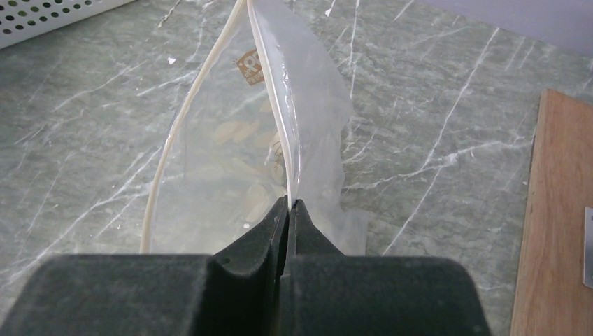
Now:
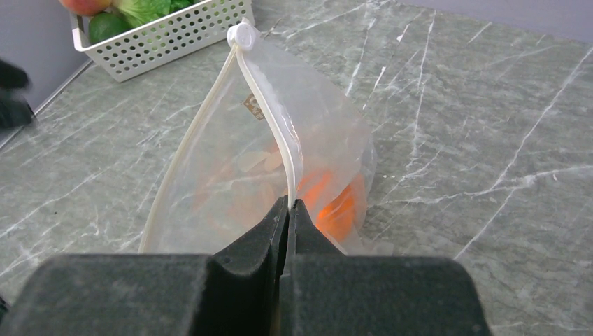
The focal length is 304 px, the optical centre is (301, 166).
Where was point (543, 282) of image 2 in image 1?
[466, 251]
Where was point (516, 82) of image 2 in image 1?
[437, 63]
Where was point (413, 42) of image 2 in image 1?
[342, 17]
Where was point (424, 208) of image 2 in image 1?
[363, 193]
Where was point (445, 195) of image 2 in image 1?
[382, 179]
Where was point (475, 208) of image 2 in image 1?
[409, 189]
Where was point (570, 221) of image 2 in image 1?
[485, 193]
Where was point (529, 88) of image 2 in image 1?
[448, 68]
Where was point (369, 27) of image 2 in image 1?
out of view
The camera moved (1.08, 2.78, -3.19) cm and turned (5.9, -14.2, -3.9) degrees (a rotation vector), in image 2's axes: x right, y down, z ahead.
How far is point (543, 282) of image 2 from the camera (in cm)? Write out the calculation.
Same point in image 1: (466, 251)
Lens distortion: small
Corrected for the turn = (466, 251) rotated by (-5.9, 14.2, 3.9) degrees = (582, 324)
Disparity in y = 324 − 282 = 42 px
Pixels from centre = 324 − 166 = 158 px
Depth = (focal length × move down − pixels from centre × move ahead) / disparity = (304 × 2.78 − 158 × (-3.19)) / 42 = (845.12 − (-504.02)) / 42 = 1349.14 / 42 = 32.1 cm
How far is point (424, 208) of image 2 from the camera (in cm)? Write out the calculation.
Same point in image 1: (363, 193)
Lens distortion: small
Corrected for the turn = (363, 193) rotated by (-5.9, 14.2, 3.9) degrees = (446, 236)
Disparity in y = 236 − 208 = 28 px
Pixels from centre = 236 − 166 = 70 px
Depth = (focal length × move down − pixels from centre × move ahead) / disparity = (304 × 2.78 − 70 × (-3.19)) / 28 = (845.12 − (-223.3)) / 28 = 1068.42 / 28 = 38.2 cm
